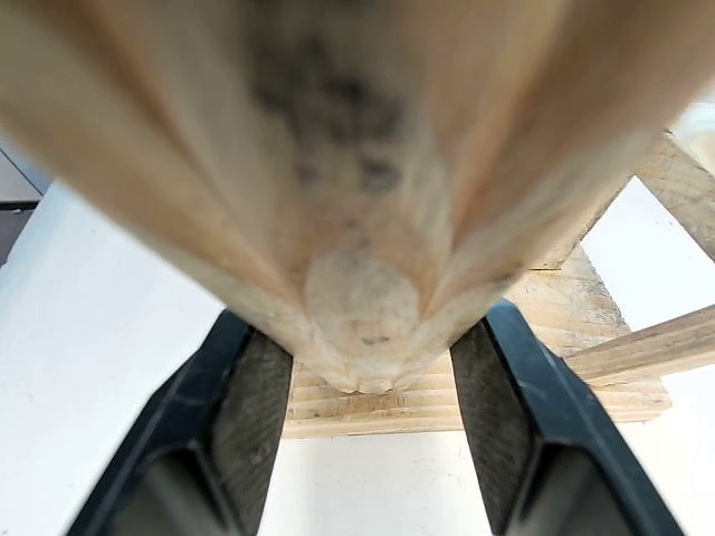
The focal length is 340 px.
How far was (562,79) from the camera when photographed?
3.6cm

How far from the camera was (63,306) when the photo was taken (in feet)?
0.738

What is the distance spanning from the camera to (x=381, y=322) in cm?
6.2

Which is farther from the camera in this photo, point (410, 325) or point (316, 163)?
point (410, 325)

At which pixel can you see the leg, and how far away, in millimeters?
(358, 145), 39 millimeters

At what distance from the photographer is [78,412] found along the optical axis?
187 mm

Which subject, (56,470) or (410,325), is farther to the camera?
(56,470)

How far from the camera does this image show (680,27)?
0.107 feet

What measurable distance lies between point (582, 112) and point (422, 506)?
0.181 m

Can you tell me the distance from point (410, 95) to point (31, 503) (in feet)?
0.798

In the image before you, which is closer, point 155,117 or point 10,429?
point 155,117

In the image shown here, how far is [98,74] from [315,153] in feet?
0.075

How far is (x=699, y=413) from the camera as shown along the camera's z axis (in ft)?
0.678

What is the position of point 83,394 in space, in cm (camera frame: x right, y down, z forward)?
(-16.0, 6.6, 19.3)

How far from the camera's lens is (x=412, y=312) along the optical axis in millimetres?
61

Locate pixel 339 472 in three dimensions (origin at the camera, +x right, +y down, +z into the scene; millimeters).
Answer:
(-13, 97, 171)

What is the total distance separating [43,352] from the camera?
8.09 inches
